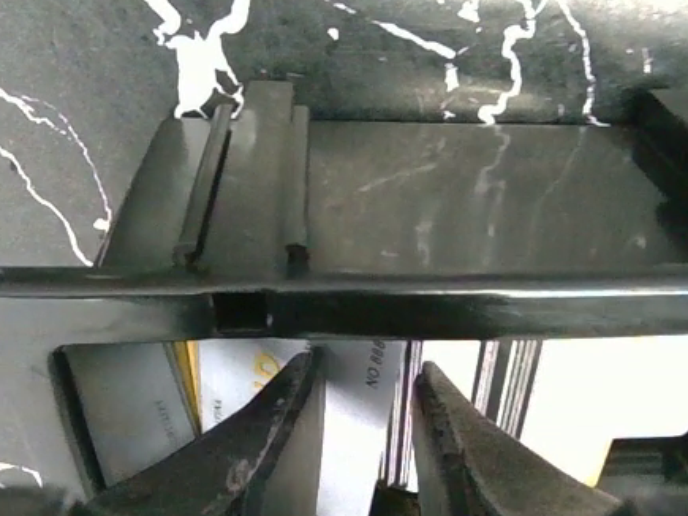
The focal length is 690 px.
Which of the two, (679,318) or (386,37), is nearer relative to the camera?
(679,318)

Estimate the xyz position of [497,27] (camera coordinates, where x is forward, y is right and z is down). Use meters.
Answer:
(0.148, 0.033, -0.050)

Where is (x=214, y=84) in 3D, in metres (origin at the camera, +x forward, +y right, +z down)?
(0.154, -0.028, -0.038)

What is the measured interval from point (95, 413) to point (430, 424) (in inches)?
2.14

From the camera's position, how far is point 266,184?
11.1cm

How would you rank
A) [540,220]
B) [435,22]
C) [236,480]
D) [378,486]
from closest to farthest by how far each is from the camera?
1. [236,480]
2. [540,220]
3. [435,22]
4. [378,486]

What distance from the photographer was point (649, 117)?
148 millimetres

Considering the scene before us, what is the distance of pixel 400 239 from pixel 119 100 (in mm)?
82

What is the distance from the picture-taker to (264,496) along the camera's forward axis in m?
0.076

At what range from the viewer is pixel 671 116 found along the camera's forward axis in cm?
13.9

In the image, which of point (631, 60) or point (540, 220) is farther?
point (631, 60)

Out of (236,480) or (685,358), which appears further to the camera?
(685,358)

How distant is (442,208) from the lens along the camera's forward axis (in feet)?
0.390

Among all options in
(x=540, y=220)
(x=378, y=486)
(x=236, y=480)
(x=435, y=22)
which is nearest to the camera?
(x=236, y=480)

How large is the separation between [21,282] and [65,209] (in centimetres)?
8.8

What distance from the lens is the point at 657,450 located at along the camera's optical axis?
7.05 inches

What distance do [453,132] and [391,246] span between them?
0.051 meters

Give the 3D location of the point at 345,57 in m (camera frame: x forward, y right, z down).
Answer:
(0.151, 0.001, -0.044)

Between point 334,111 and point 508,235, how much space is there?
0.205 ft

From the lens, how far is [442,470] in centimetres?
8.6

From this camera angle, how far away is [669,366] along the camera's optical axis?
0.163 m

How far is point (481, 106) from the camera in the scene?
15.8cm

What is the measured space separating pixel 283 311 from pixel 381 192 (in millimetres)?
41
